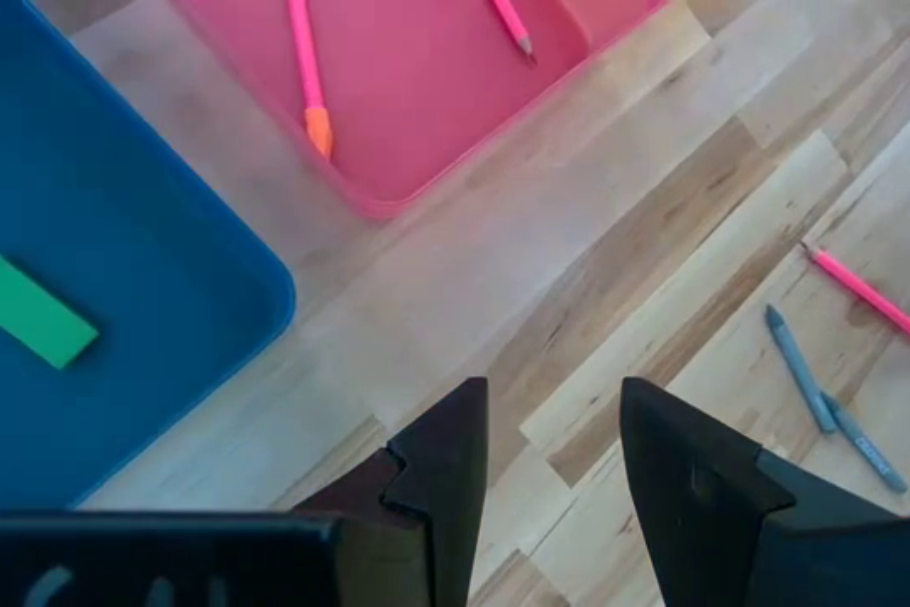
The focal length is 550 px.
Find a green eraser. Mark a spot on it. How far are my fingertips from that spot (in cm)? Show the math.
Where the fingertips would meet: pixel (565, 406), depth ~ 11.0 cm
Green eraser: pixel (31, 312), depth ~ 21.8 cm
Ahead = object depth - fingertip depth = 21.8 - 11.0 = 10.8 cm
Right of the fingertips ~ -20.4 cm
Down from the fingertips ~ -1.8 cm
Straight-line distance = sqrt(ahead**2 + right**2 + down**2) = sqrt(10.8**2 + (-20.4)**2 + (-1.8)**2) = 23.2 cm
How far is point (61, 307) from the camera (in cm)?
22.1
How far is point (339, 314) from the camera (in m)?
0.259
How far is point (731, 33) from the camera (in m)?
0.339
